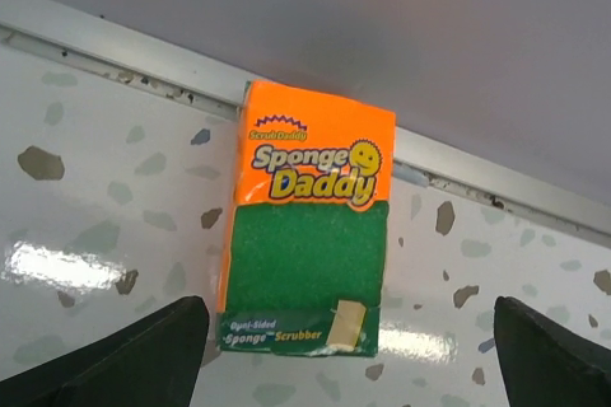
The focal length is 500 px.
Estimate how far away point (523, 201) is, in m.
0.315
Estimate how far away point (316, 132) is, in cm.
21.7
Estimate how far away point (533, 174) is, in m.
0.311
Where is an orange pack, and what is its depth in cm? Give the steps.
Location: (309, 145)
Edge pixels: (238, 142), (393, 152)
Apparent span = √((393 − 238)² + (152 − 142)²) = 155 px
Physical span ≈ 6.9 cm
Distance from the camera = focal length × physical span / apparent span = 500 × 6.9 / 155 = 22.3 cm
